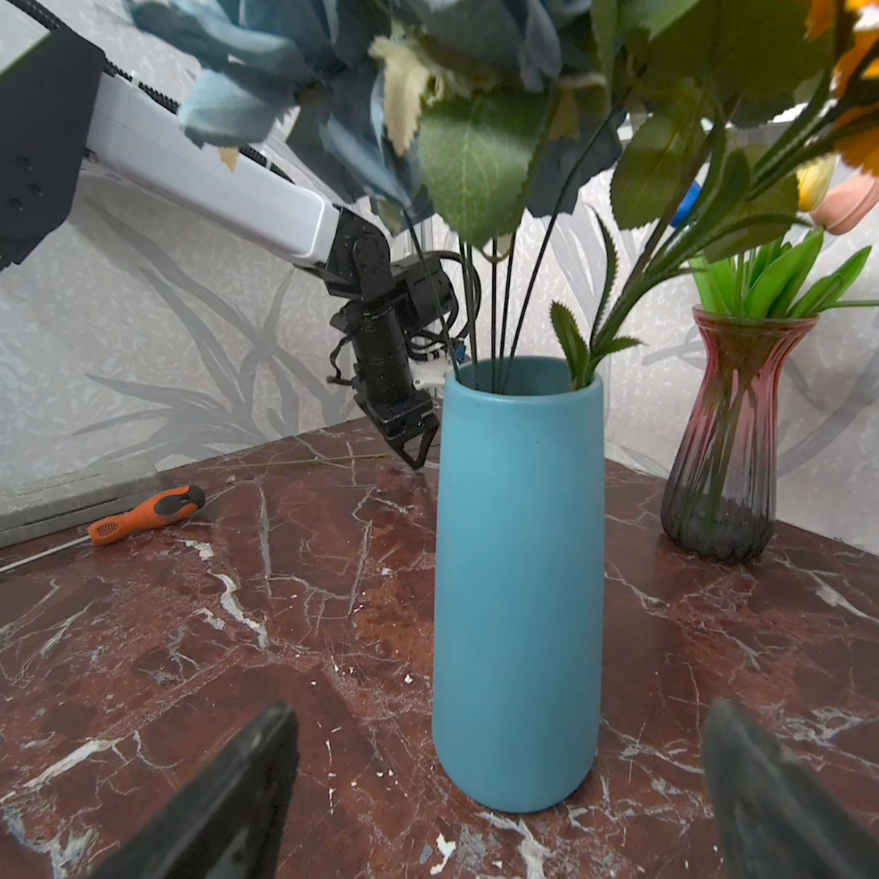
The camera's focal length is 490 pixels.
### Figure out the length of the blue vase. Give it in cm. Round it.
about 23 centimetres

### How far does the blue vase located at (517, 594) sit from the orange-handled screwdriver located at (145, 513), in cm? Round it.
about 46 centimetres

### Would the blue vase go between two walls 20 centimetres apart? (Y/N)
Y

